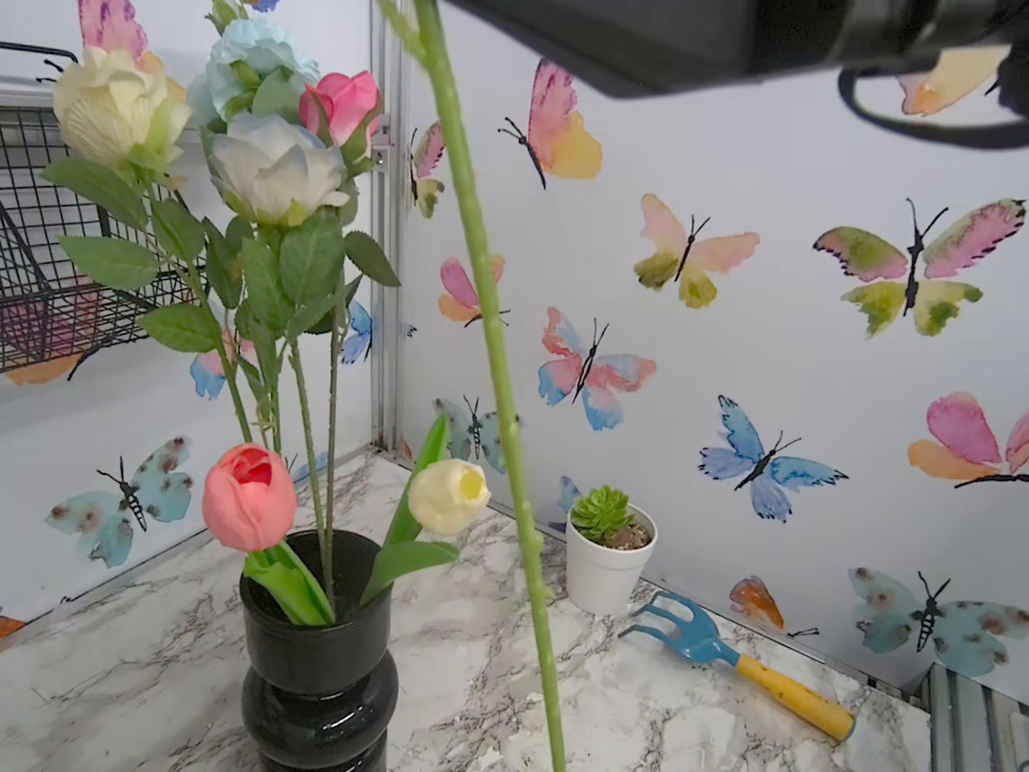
> With 12 o'clock as straight ahead, which is closer to the direction of the black vase for a viewer in front of the camera looking back at it: 9 o'clock or 3 o'clock?
3 o'clock
> Suppose the black vase gets bumped leftward in the photo. Does that move it toward the centre?
no
